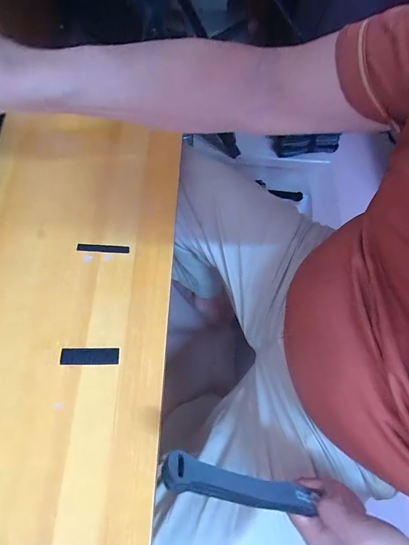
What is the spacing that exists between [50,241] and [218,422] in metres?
0.36

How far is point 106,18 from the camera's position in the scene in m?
0.87

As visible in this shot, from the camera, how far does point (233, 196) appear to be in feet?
1.78

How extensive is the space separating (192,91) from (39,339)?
328mm

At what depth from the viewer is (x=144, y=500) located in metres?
0.32

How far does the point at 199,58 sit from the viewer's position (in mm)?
285

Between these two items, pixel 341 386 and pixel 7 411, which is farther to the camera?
pixel 7 411

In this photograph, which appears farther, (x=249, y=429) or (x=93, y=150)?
(x=93, y=150)

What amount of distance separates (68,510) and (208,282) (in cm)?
50.2

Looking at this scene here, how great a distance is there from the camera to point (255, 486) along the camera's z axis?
288 millimetres

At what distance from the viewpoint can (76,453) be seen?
1.110 feet

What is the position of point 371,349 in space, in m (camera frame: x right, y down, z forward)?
(0.159, 0.073, 0.297)

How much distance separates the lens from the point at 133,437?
34.6 centimetres

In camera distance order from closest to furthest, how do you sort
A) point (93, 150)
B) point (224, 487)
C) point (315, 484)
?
point (224, 487), point (315, 484), point (93, 150)

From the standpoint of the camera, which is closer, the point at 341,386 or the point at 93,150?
the point at 341,386

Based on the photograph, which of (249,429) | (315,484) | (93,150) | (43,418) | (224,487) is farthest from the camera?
(93,150)

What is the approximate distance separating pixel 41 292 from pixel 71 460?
0.656ft

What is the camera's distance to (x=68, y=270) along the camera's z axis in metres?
0.42

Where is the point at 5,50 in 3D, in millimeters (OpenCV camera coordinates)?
(-133, -149, 208)

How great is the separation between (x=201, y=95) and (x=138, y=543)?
17.42 inches

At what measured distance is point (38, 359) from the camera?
0.37 metres

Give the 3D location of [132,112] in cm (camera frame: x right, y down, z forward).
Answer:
(-6.8, -15.1, 29.3)

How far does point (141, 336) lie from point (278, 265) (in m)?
0.24
